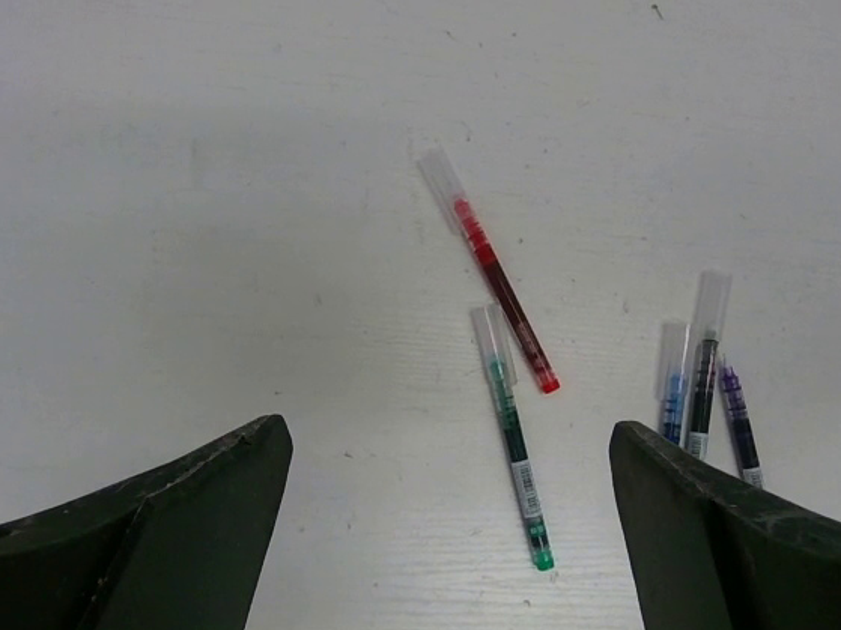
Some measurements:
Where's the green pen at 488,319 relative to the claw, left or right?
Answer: right
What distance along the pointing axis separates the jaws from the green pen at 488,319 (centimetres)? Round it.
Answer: 14
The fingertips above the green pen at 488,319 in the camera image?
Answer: no
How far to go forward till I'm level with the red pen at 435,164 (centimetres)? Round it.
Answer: 20
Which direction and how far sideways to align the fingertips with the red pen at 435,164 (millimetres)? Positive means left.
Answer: 14
